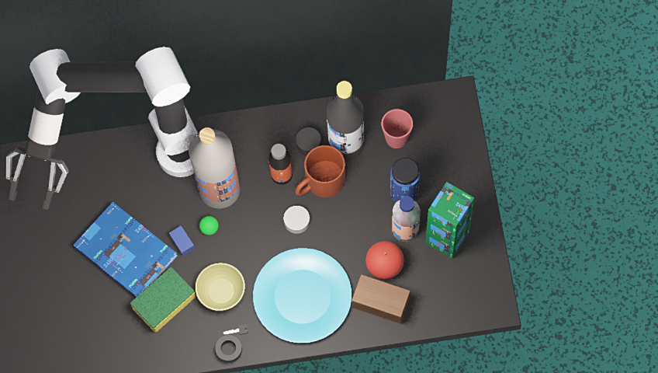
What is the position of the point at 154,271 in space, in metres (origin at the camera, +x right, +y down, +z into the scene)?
(-0.366, 0.178, 3.763)

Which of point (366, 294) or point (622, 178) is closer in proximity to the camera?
point (366, 294)

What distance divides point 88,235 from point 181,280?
0.754 ft

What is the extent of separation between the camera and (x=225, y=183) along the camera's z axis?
3703mm

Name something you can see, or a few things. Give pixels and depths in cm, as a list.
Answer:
- block (181, 240): 377.9 cm
- bottle (345, 122): 367.2 cm

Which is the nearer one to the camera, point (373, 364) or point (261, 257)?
point (261, 257)

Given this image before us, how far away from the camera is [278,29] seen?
4.211 meters

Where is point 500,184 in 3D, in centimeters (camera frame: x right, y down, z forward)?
(45.3, -0.5, 476.1)

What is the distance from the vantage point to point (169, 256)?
148.56 inches

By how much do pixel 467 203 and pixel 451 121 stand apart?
338 mm

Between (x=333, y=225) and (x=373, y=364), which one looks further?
(x=373, y=364)

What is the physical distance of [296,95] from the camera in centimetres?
459.3

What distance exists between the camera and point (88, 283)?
148.63 inches

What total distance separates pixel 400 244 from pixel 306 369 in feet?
2.971

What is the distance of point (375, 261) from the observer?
3.707 metres

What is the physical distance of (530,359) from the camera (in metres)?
4.595

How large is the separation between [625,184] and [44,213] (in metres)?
1.669

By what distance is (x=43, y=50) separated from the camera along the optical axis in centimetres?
413.8
